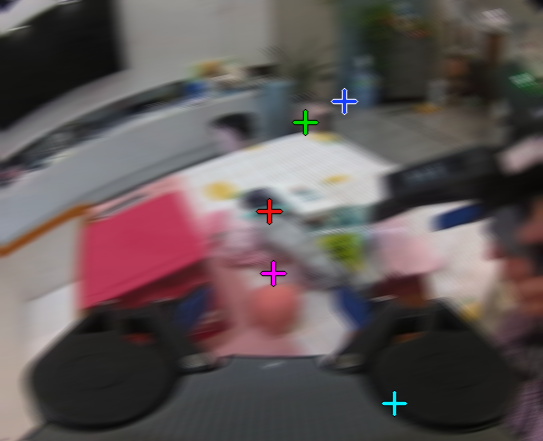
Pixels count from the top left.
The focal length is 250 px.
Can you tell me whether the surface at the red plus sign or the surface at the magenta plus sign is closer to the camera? surface at the magenta plus sign
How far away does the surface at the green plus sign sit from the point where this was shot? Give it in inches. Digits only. 67.5
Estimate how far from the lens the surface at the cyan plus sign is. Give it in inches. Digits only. 1.7
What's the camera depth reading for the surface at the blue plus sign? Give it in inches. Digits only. 91.3
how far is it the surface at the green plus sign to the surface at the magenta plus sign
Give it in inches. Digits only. 64.4
